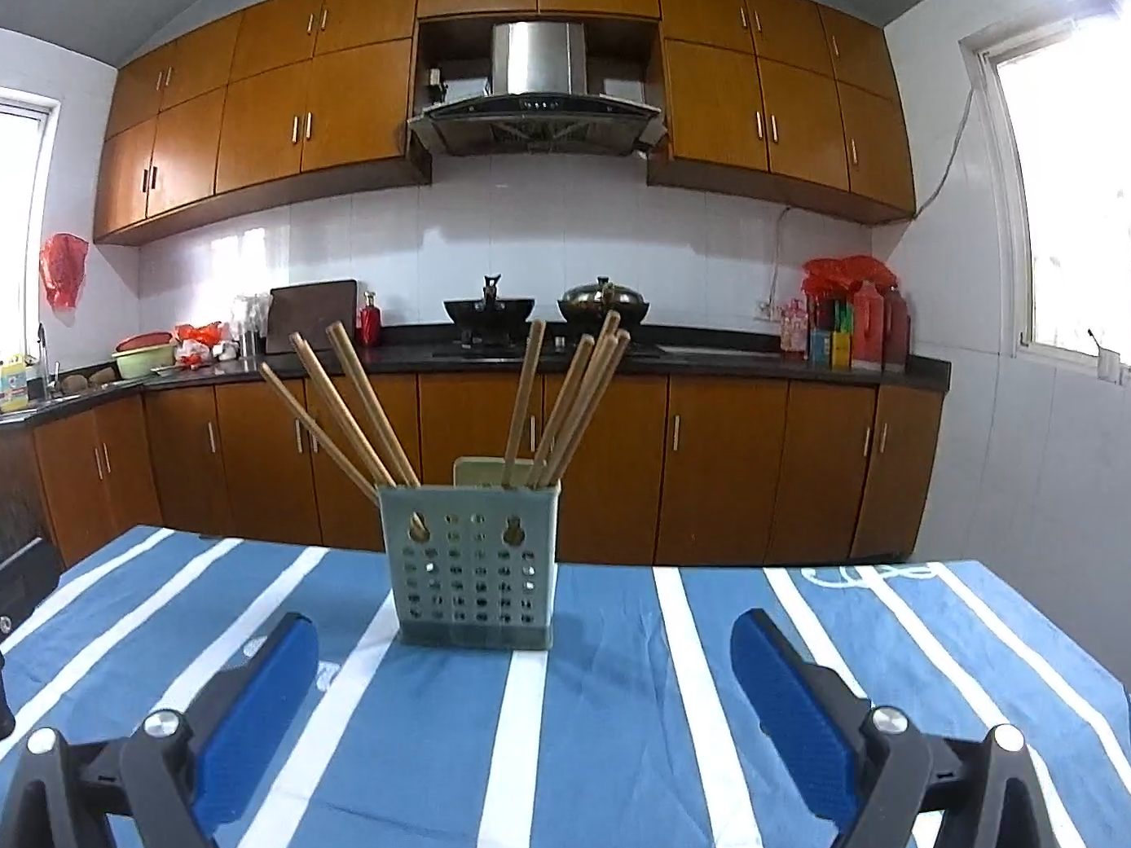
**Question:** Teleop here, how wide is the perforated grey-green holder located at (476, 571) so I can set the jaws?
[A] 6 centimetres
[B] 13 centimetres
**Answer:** B

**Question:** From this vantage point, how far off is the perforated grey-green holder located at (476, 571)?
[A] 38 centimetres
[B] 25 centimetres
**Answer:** A

